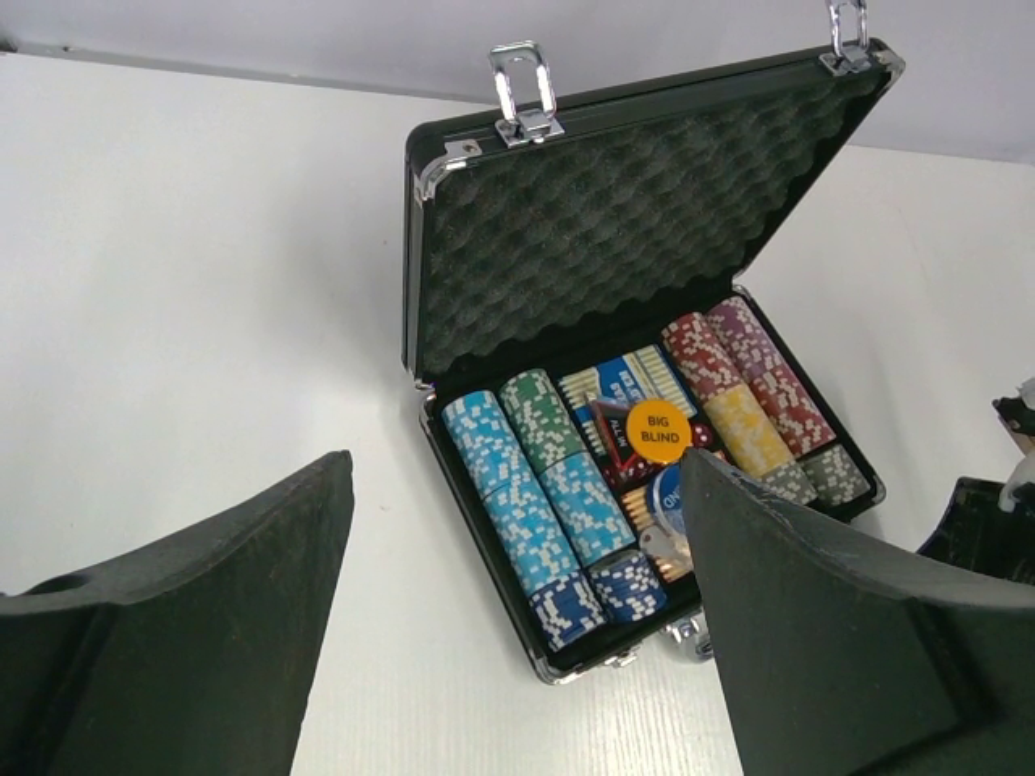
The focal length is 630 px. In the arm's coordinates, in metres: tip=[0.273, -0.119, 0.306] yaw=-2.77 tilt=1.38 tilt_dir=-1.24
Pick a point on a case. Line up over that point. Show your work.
Case: at (515, 485)
Where the gripper would land: (437, 635)
Offset right in the picture ≈ 0.042 m
Offset up in the picture ≈ 0.086 m
Picture right, in the arm's axes = (cos(yaw), sin(yaw)) = (cos(-2.77), sin(-2.77)) = (-0.932, -0.363)
Picture up, in the arm's axes = (-sin(yaw), cos(yaw)) = (0.363, -0.932)
Move = offset right × picture right + offset up × picture up = 0.042 × (-0.932, -0.363) + 0.086 × (0.363, -0.932) = (-0.008, -0.095) m
New position = tip + move = (0.273, -0.119) + (-0.008, -0.095) = (0.265, -0.214) m
Length of the move = √((-0.008)² + (-0.095)²) = 0.095 m
Lined up before moving (within 0.02 m)? 0.095 ≥ 0.02, so no
